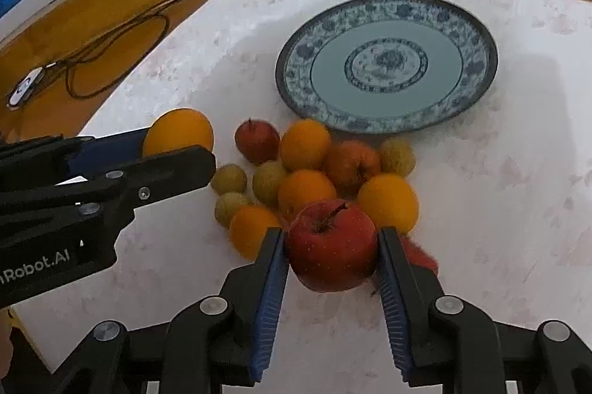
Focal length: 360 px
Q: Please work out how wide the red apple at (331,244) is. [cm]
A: 2.9 centimeters
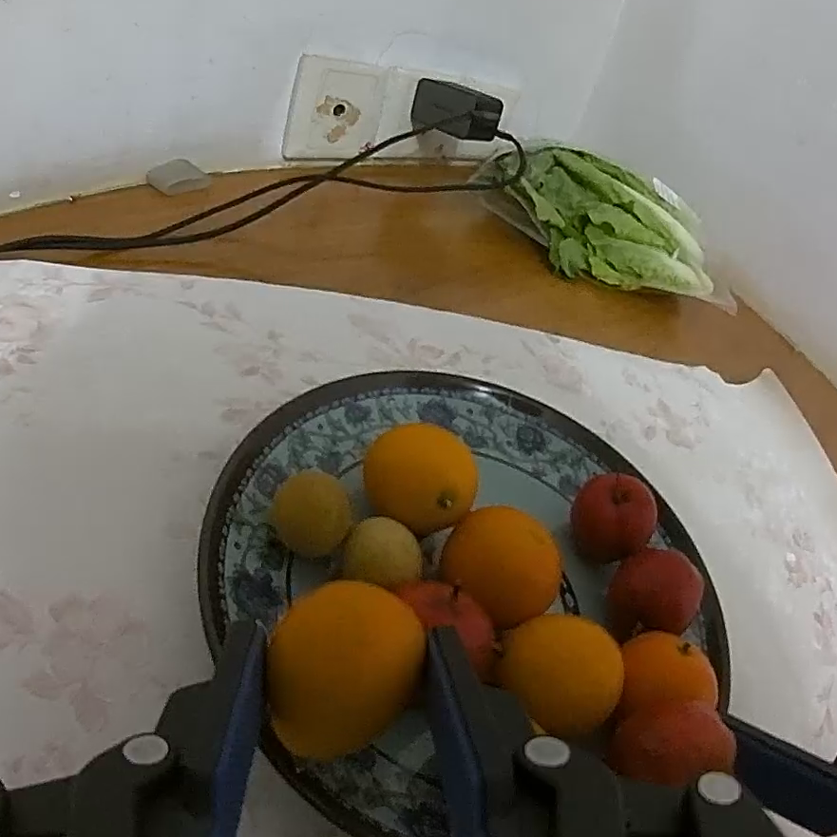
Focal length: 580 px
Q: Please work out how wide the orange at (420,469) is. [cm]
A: 3.3 centimeters
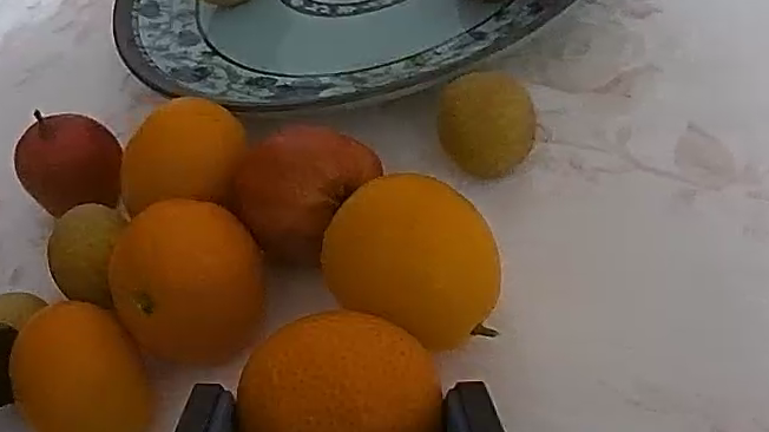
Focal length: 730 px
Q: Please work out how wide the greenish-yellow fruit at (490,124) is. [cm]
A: 2.3 centimeters
